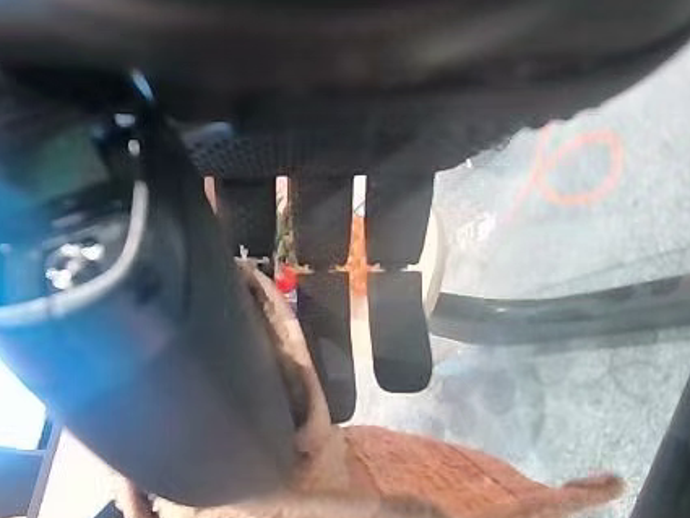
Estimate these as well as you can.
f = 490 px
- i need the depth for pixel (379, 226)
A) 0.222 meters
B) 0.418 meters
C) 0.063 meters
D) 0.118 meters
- D
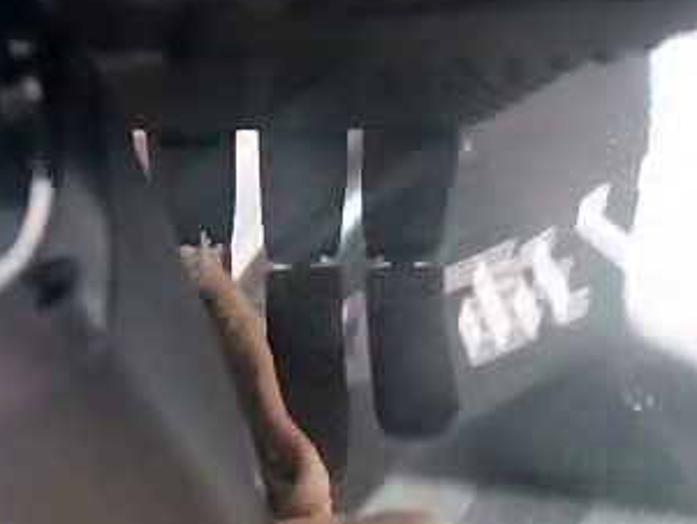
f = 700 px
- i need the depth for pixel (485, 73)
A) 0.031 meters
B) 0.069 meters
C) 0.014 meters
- B
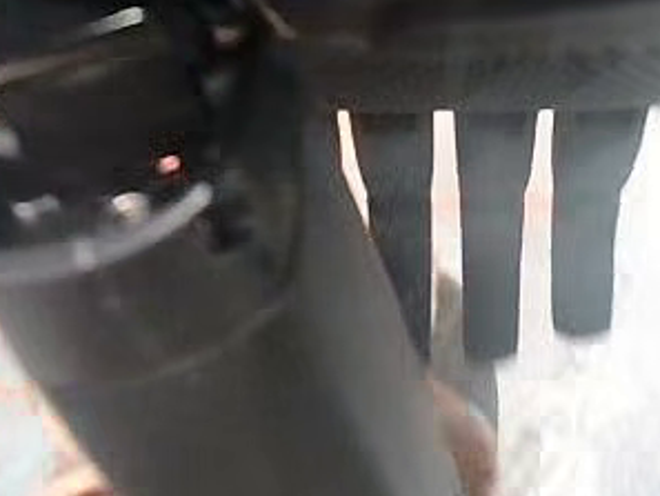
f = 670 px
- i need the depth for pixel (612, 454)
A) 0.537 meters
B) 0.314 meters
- A
